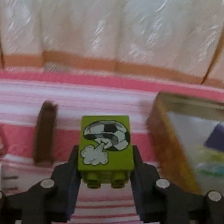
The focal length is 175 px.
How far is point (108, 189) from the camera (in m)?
0.17
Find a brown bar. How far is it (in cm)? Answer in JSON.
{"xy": [45, 132], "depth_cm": 19.8}
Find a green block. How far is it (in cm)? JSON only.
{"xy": [106, 144], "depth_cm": 10.1}
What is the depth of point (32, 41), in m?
0.30
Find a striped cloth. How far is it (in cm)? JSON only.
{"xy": [81, 211], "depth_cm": 14.2}
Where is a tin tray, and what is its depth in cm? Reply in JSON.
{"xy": [170, 136], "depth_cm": 18.3}
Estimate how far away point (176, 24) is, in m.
0.33
